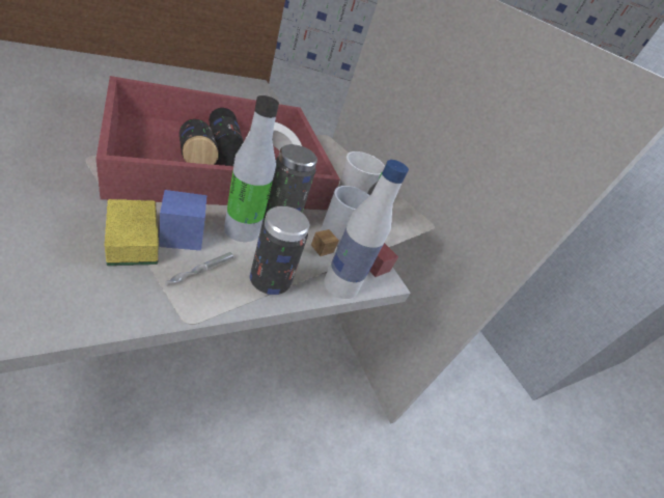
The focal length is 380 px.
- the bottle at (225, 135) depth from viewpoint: 0.752 m
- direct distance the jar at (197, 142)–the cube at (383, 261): 0.383 m
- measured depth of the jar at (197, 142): 0.671 m
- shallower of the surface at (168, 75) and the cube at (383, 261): the cube at (383, 261)
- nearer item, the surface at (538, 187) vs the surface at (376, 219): the surface at (376, 219)
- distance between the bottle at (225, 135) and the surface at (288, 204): 0.240 m
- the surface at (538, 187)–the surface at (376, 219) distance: 0.453 m
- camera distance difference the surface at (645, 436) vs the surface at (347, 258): 1.021 m
